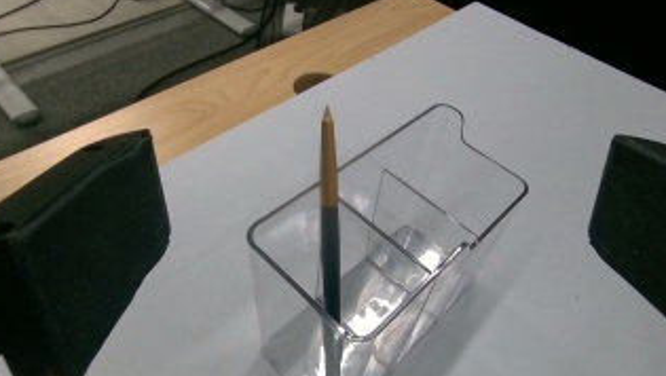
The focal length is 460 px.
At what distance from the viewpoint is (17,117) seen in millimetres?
1261

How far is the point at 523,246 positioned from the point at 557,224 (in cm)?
3.6

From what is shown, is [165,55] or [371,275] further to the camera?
[165,55]

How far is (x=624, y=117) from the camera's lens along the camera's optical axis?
1.352 feet

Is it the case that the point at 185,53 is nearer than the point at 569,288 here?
No

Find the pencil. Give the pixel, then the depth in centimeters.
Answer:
(330, 227), 18.9 centimeters

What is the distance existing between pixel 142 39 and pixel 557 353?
170.0 centimetres

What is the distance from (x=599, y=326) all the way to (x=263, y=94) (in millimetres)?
325

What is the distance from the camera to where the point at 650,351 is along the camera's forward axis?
0.26 meters

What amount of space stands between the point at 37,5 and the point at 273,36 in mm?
873

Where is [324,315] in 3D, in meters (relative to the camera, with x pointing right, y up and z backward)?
(-0.003, -0.042, -0.150)

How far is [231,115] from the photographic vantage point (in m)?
0.41

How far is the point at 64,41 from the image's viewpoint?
1.58 metres

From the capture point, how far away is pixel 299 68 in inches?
18.19

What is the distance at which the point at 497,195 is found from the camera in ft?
0.76

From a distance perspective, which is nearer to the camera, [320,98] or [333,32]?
[320,98]

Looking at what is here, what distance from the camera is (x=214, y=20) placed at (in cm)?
174.5

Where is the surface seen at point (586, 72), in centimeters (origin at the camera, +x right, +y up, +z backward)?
(26.1, 11.9, -46.0)
